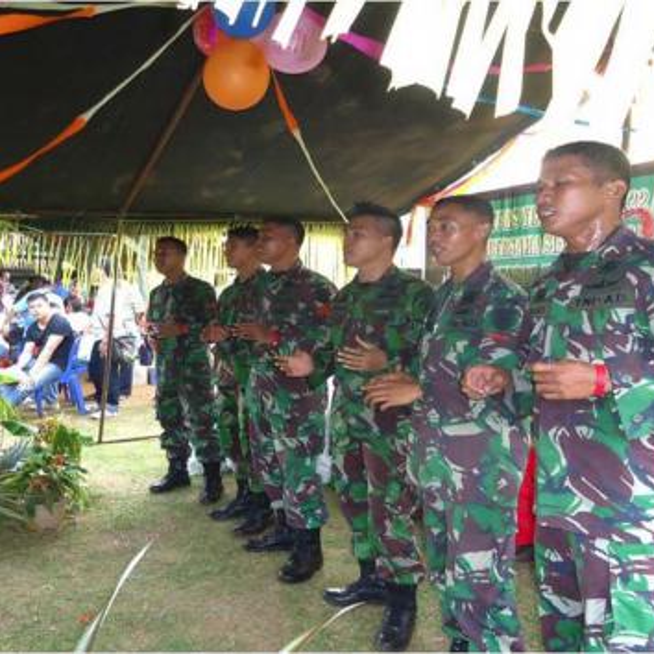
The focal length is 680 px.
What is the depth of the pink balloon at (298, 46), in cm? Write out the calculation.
Endpoints: (261, 49), (323, 24)
Real size ~ 30.5 cm
Apparent size = sqrt((323 - 261)**2 + (49 - 24)**2) = 67 px
Depth = focal length * real size / apparent size = 680 * 30.5 / 67 = 309.6 cm
